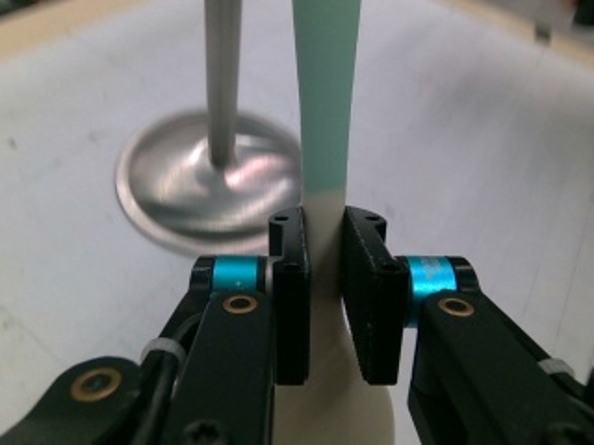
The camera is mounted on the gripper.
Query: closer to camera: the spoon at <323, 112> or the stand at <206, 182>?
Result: The spoon
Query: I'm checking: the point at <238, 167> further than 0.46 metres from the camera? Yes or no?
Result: No
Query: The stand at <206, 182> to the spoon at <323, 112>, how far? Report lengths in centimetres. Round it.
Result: Around 21 centimetres
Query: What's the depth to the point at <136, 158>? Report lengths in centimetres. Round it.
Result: Around 29 centimetres
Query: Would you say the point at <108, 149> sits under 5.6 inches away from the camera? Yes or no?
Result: No
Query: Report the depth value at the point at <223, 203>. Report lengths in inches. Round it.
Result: Around 11 inches
